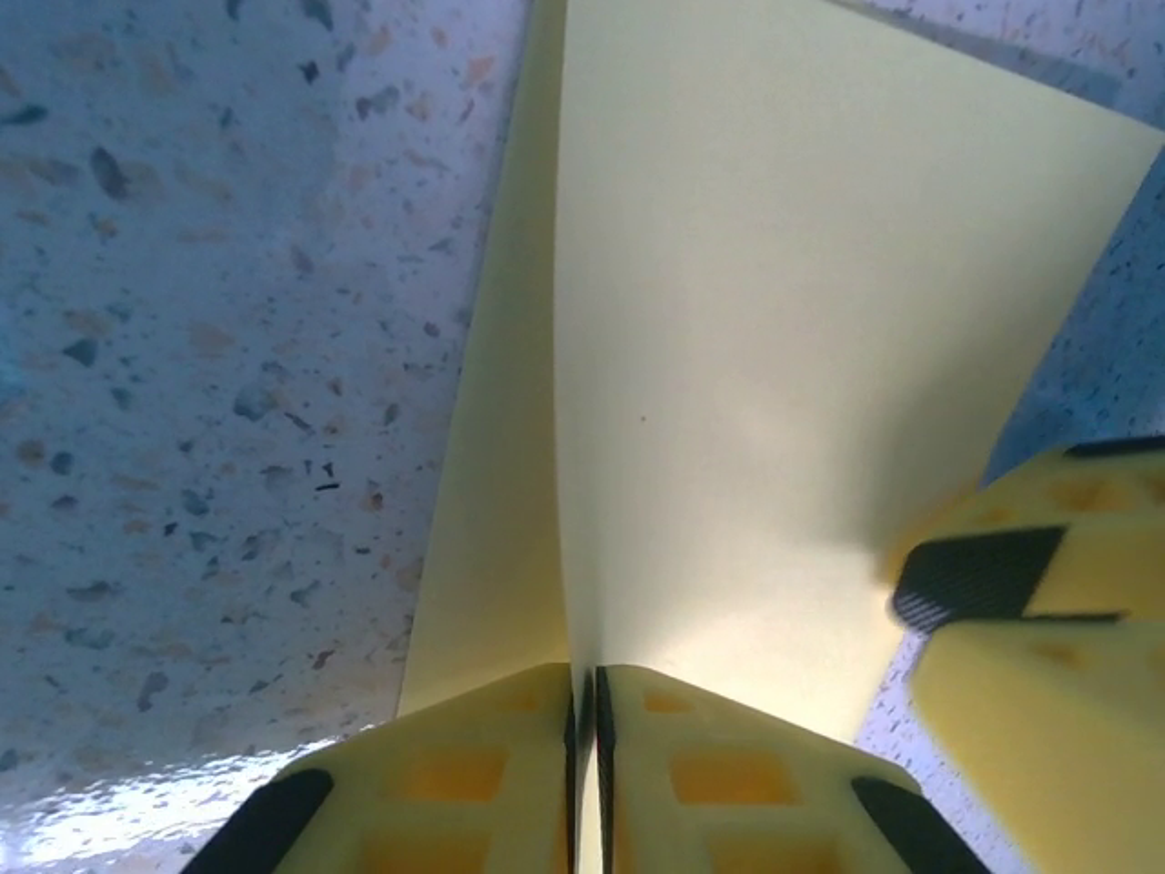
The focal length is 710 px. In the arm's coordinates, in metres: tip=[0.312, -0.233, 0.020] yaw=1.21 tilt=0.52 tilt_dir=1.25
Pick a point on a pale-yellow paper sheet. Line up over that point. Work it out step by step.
Pale-yellow paper sheet: at (823, 235)
Where the gripper would land: (569, 665)
Error right in the image ≈ 0.039 m
Error up in the image ≈ 0.054 m
Image right, in the arm's axes = (cos(yaw), sin(yaw)) = (cos(1.21), sin(1.21)) = (0.353, 0.936)
Image up, in the arm's axes = (-sin(yaw), cos(yaw)) = (-0.936, 0.353)
Move = error right × image right + error up × image up = 0.039 × (0.353, 0.936) + 0.054 × (-0.936, 0.353) = (-0.037, 0.056) m
Goal = tip + move = (0.312, -0.233) + (-0.037, 0.056) = (0.275, -0.177) m
Length of the move = √((-0.037)² + 0.056²) = 0.067 m
Lined up before the move (within 0.02 m)? 0.067 ≥ 0.02, so no
